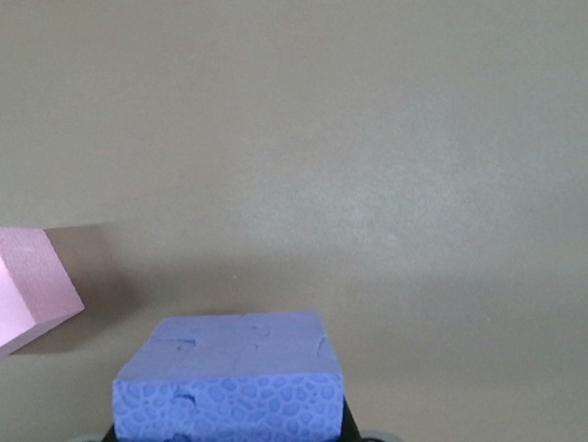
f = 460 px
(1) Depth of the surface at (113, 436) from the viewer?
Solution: 0.118 m
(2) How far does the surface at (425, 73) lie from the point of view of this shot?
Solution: 0.291 m
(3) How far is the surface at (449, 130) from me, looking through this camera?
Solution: 0.290 m
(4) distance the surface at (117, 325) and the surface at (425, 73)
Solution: 0.251 m
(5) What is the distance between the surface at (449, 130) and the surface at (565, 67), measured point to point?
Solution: 0.081 m
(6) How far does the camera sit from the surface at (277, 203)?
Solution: 0.287 m
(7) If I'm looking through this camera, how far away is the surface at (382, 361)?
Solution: 0.282 m
